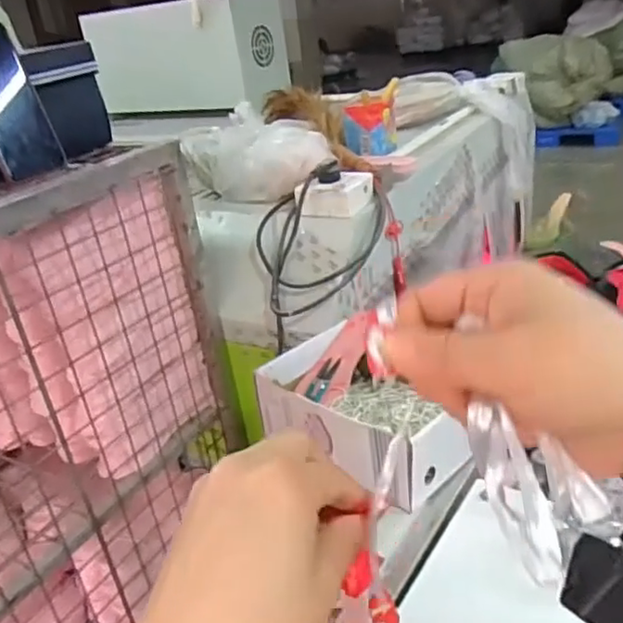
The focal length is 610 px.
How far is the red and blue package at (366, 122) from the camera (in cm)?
110.3
